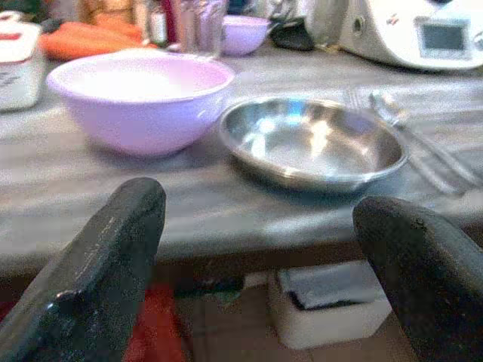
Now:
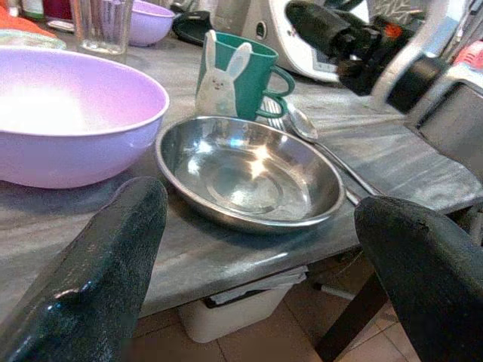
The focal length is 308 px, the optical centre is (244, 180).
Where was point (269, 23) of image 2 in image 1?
[366, 16]
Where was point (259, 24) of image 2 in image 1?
[357, 20]
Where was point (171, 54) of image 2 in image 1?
[265, 59]
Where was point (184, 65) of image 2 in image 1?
[275, 67]
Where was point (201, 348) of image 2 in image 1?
[293, 353]
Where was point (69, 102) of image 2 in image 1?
[159, 93]
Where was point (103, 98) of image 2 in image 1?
[185, 88]
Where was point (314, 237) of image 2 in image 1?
hidden
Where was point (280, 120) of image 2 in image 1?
[362, 106]
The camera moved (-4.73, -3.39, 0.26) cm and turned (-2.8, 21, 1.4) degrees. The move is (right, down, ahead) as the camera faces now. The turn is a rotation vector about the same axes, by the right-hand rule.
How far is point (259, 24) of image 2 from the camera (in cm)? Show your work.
Same point in image 1: (357, 20)
Lens distortion: small
With the camera's turn undone = (357, 20) rotated by (2.8, -21, -1.4) degrees = (237, 9)
Shift in x = 237 - 259 = -22 px
Pixels from centre = 237 - 244 = -7 px
Depth = (focal length * move right - pixels from centre * move ahead) / shift = (308 * (-4.73) - (-7) * 0.26) / (-22) = (-1456.84 - (-1.82)) / (-22) = -1455.02 / (-22) = 66.1 cm
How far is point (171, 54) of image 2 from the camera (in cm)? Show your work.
Same point in image 1: (265, 59)
Lens distortion: small
With the camera's turn undone = (265, 59) rotated by (2.8, -21, -1.4) degrees = (145, 36)
Shift in x = 145 - 171 = -26 px
Pixels from centre = 145 - 244 = -99 px
Depth = (focal length * move right - pixels from centre * move ahead) / shift = (308 * (-4.73) - (-99) * 0.26) / (-26) = (-1456.84 - (-25.74)) / (-26) = -1431.1 / (-26) = 55.0 cm
